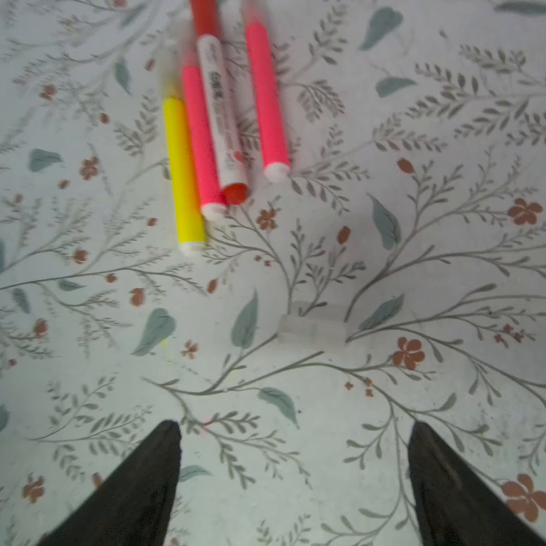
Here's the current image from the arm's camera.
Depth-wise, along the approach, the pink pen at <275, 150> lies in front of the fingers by 12 centimeters.
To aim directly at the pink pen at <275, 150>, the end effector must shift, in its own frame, up.
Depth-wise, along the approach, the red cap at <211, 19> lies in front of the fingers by 19 centimeters.
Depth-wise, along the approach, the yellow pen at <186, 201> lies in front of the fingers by 12 centimeters.
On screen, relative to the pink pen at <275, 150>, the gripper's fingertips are lower.
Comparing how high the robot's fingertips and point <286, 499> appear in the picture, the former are higher.
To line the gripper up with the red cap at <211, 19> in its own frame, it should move 5 centimeters to the left and 13 centimeters up.
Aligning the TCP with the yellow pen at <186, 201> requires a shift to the left.
